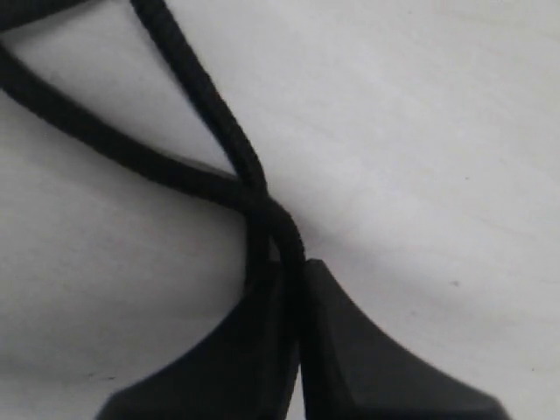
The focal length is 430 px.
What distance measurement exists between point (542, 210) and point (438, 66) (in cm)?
6.5

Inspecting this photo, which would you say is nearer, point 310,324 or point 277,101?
point 310,324

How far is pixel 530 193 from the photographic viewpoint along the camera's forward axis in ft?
0.467

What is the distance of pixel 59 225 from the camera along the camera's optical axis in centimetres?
10.7

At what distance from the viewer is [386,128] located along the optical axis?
0.402ft

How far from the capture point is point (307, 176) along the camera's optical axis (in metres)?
0.120

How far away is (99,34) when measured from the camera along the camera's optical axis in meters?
0.097

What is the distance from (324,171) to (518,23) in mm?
71

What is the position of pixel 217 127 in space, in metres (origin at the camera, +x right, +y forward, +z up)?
(-0.016, 0.109, 0.017)

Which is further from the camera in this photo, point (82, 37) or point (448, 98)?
point (448, 98)

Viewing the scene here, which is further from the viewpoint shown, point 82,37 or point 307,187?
point 307,187

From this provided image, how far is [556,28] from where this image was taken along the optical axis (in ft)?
0.422

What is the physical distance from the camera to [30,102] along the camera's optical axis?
0.096 meters

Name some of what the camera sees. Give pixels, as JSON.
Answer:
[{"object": "strand", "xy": [289, 255]}]

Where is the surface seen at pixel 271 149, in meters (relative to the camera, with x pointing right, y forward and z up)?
(-0.002, 0.115, 0.012)

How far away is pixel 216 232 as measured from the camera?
0.117m

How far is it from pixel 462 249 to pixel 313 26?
0.279 feet

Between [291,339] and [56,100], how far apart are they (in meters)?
0.083
